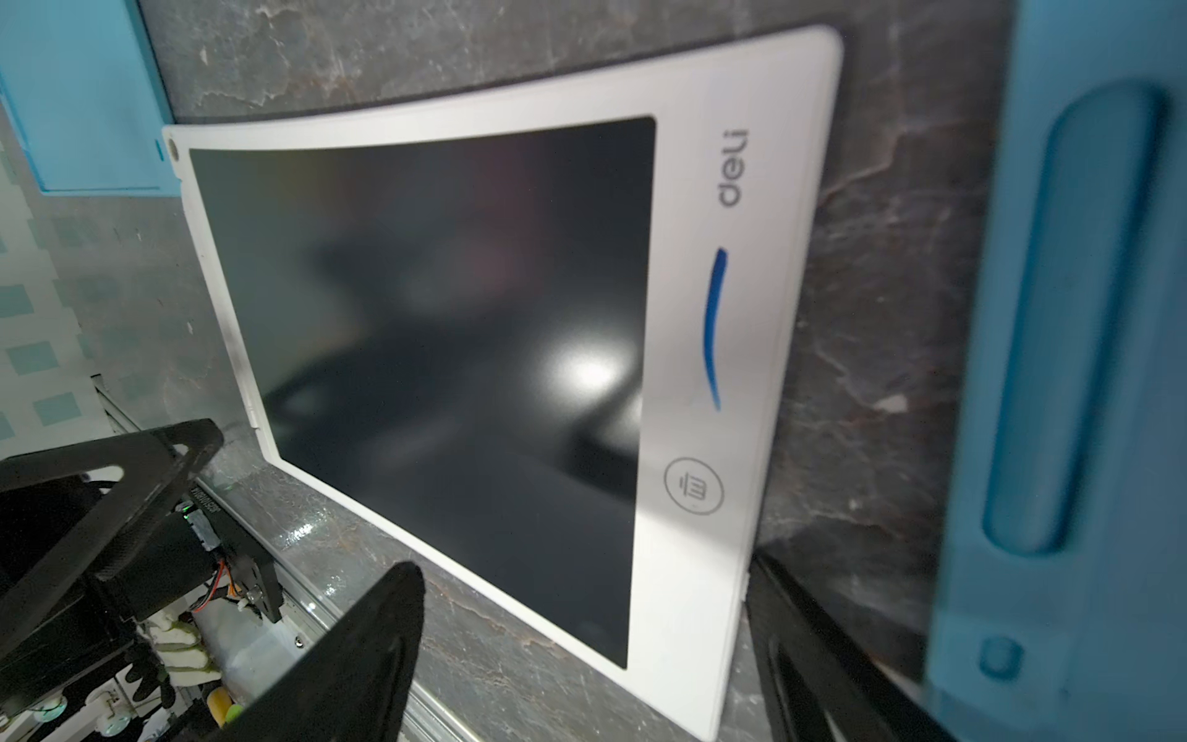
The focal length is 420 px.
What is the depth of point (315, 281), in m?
0.153
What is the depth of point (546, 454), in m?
0.119
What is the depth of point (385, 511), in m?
0.184
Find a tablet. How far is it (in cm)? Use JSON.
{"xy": [504, 274], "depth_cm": 10.7}
